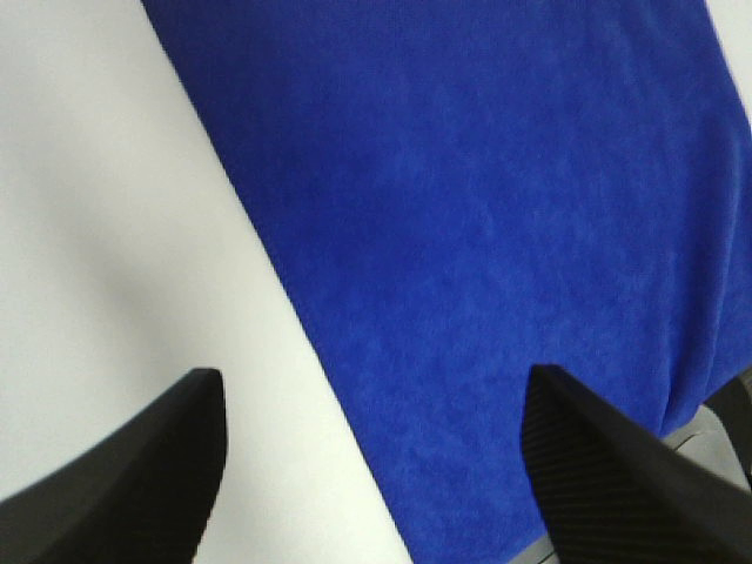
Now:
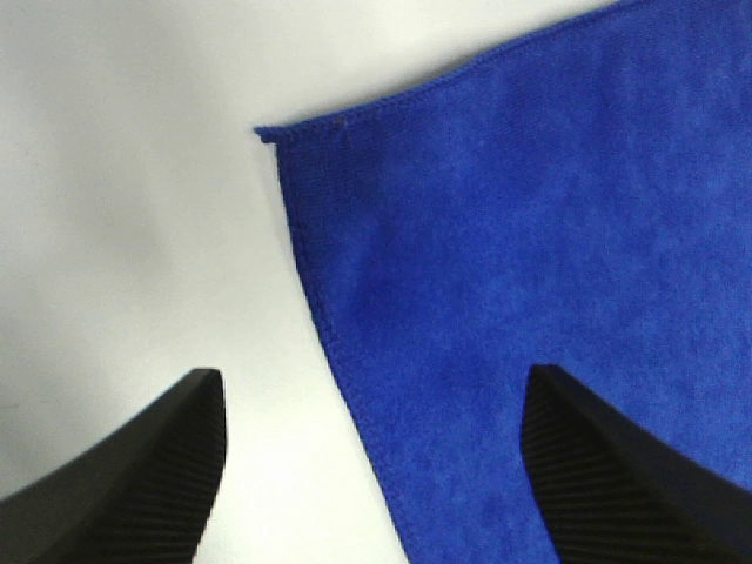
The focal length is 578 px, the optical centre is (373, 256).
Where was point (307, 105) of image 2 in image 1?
out of view
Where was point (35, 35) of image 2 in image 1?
out of view
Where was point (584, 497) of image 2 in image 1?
on the gripper
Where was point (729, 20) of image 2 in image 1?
out of view
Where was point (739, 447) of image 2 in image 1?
[525, 138]
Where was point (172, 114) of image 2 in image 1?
out of view
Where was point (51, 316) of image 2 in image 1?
out of view
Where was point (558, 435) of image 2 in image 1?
on the gripper
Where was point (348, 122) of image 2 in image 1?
out of view
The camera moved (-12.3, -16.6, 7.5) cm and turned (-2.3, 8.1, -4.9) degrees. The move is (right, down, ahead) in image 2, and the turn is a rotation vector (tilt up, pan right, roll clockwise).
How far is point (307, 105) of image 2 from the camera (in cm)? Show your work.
Match in image 1: out of view, so can't triangulate
Depth ~ 17.1 cm
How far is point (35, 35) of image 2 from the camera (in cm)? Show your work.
Match in image 1: out of view, so can't triangulate
Depth ~ 14.3 cm
